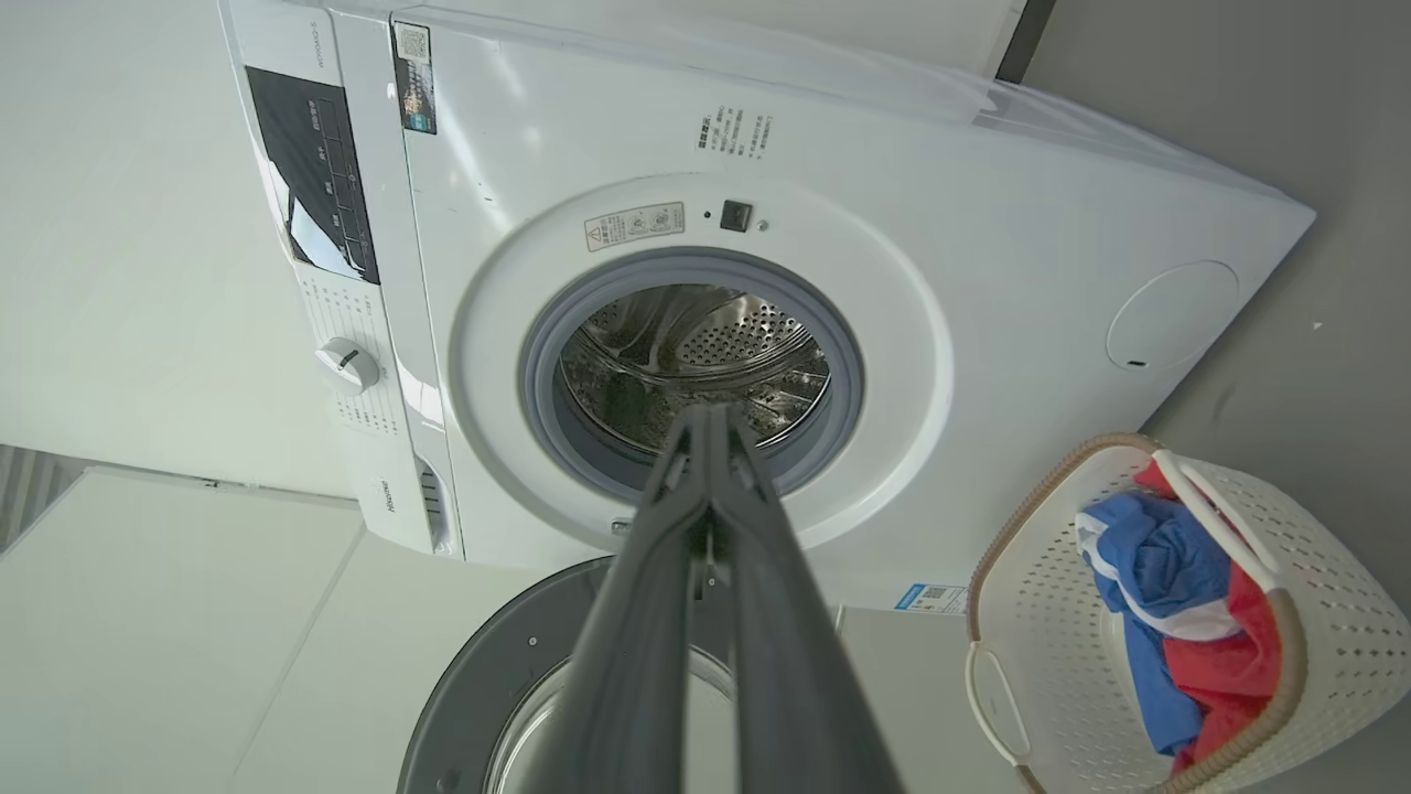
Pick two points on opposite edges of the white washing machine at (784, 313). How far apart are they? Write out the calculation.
Actual size ≈ 80.9 cm
Edges: (289, 257), (1195, 361)
Size in the image = √((1195 − 289)² + (361 − 257)²) = 912 px
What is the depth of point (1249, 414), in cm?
46.9
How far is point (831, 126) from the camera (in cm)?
36.5
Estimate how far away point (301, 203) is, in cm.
41.7
